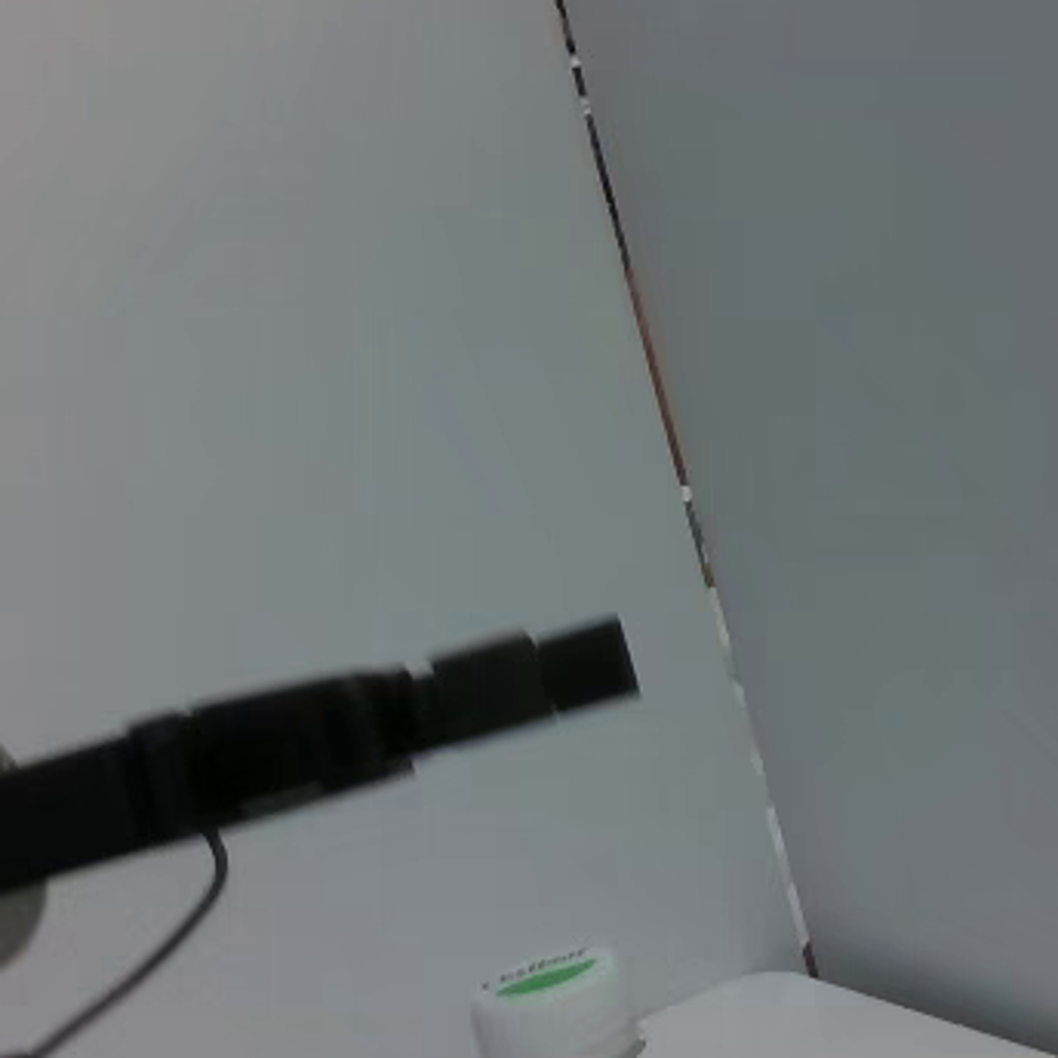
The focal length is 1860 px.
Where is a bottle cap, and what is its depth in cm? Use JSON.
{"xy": [552, 1019], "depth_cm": 36.4}
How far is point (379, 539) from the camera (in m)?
0.839
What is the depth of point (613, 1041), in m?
0.369
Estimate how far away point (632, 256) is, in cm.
88.7
